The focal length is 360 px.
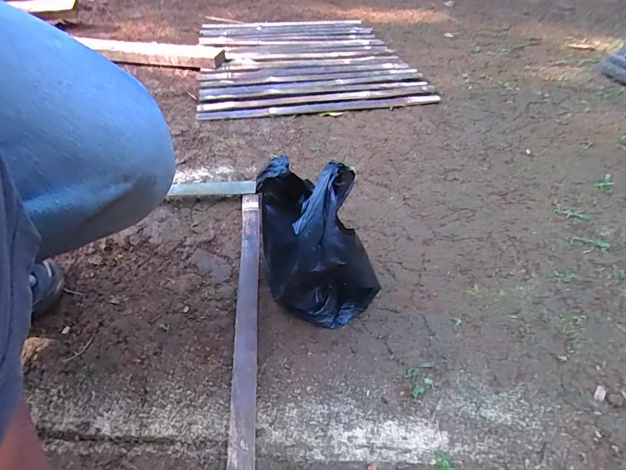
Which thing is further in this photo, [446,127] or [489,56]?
[489,56]

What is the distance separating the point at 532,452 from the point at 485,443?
4.9 cm

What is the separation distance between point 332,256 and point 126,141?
215 millimetres

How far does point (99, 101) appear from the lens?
10.93 inches

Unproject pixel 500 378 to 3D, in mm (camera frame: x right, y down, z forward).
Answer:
(232, 178, 444)

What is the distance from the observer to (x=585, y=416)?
1.369ft

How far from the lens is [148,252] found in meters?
0.582

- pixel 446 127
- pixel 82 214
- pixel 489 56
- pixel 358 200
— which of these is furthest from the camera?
pixel 489 56

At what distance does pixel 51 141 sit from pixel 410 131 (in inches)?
30.34

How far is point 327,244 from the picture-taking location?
1.230 ft

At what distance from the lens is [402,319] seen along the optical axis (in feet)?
1.642

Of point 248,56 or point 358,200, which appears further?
point 248,56

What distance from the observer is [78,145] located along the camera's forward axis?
26.6 cm

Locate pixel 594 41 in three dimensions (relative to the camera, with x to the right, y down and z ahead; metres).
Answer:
(1.091, -0.749, 1.392)

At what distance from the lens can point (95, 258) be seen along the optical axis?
56.9 centimetres

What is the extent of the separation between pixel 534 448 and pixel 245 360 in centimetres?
33.5

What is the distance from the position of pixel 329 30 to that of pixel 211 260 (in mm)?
1175

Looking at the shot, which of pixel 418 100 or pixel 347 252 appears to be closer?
pixel 347 252

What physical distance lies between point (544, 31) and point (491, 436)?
170.8 centimetres

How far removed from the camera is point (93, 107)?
0.897 feet

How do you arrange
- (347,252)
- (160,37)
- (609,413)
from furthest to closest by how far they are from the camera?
(160,37) > (609,413) > (347,252)

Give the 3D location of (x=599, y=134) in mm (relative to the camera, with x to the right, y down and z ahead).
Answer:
(723, -252, 906)

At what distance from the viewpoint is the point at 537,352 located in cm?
47.0
